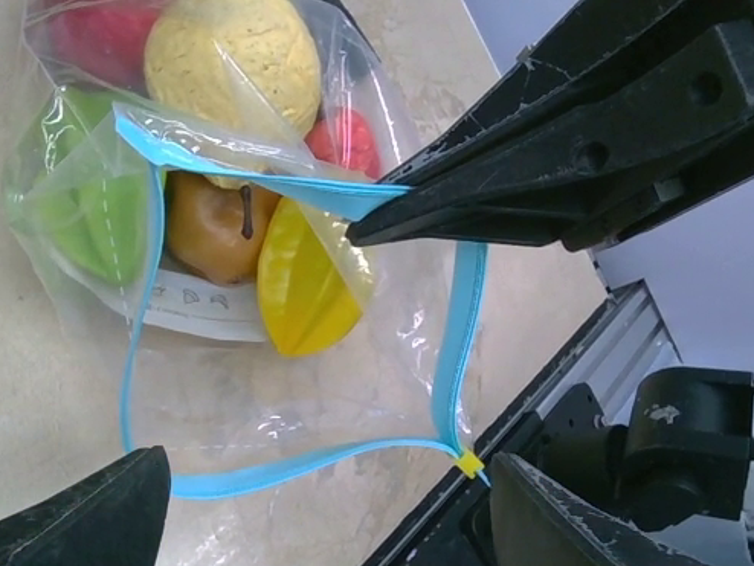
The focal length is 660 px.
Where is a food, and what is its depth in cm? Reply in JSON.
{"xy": [231, 32], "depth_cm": 24.5}
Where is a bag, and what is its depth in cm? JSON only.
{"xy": [219, 133], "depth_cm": 18.2}
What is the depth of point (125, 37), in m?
0.271
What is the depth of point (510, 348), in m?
0.512
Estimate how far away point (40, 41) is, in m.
0.289
